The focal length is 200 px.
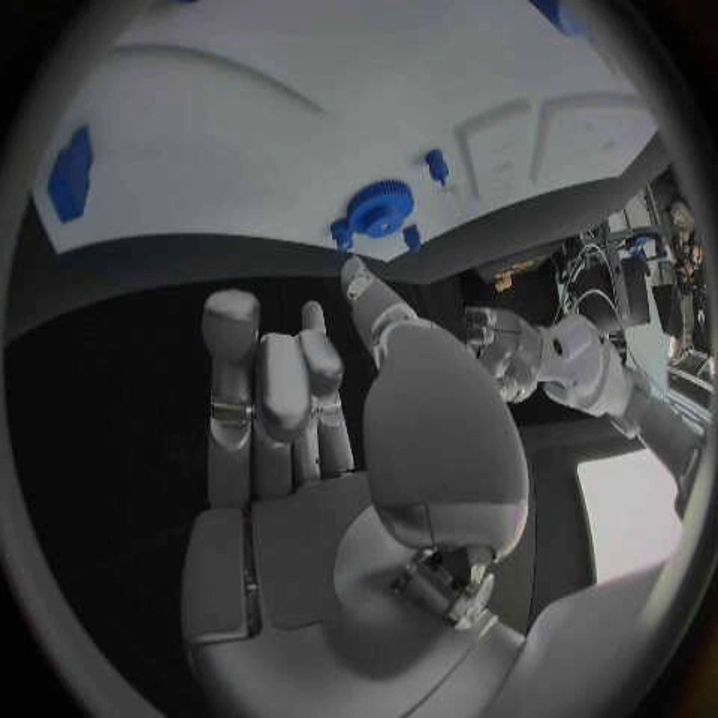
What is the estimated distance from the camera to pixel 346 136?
0.087m

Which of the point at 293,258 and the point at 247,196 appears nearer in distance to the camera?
the point at 247,196

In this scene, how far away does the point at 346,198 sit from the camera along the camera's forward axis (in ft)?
0.474

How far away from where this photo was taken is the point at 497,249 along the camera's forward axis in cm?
40.2

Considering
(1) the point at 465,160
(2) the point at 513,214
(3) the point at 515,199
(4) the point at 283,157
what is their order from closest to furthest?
(4) the point at 283,157 → (1) the point at 465,160 → (3) the point at 515,199 → (2) the point at 513,214

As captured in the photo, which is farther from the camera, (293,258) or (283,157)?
(293,258)

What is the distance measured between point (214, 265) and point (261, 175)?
0.118 meters

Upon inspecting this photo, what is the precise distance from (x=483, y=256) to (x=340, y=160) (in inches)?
20.57

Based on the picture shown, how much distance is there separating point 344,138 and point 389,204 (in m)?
0.066

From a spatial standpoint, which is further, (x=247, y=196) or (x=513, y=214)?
(x=513, y=214)

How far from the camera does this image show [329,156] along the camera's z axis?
9.9 cm

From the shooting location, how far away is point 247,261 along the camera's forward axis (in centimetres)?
19.5

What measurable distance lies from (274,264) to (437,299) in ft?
5.502

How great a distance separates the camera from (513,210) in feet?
0.694

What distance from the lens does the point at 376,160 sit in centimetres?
11.1

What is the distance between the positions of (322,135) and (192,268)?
0.541 feet

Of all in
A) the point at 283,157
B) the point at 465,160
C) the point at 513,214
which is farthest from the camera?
the point at 513,214

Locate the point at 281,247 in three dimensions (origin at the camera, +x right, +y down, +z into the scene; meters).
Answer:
(-0.077, -0.096, 0.195)

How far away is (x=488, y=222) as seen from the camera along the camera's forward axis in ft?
0.823

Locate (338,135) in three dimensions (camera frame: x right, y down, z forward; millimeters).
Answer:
(-8, -100, 85)

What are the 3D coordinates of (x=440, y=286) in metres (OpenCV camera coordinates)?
(0.825, -0.552, 1.763)

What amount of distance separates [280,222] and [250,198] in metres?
0.039

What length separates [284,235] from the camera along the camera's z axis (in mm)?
169
